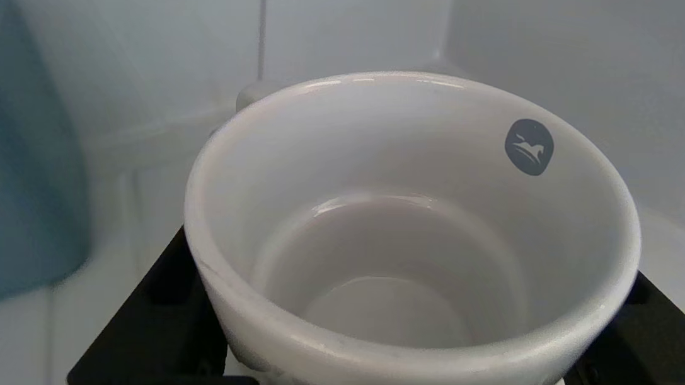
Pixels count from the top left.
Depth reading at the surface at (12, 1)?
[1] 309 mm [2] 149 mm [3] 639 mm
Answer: [2]
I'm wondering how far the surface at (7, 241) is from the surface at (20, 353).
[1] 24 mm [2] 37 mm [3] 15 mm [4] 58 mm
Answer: [2]
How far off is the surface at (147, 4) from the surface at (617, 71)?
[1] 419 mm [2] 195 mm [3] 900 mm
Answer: [2]
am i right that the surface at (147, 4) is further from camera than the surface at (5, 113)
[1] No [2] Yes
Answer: [2]
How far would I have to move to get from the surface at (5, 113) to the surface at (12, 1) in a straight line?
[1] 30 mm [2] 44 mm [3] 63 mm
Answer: [3]
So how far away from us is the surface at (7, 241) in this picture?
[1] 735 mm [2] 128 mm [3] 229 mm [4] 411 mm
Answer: [2]
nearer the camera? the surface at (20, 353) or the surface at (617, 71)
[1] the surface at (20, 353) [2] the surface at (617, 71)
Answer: [1]
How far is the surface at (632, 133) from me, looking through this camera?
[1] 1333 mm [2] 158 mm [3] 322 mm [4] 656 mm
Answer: [2]
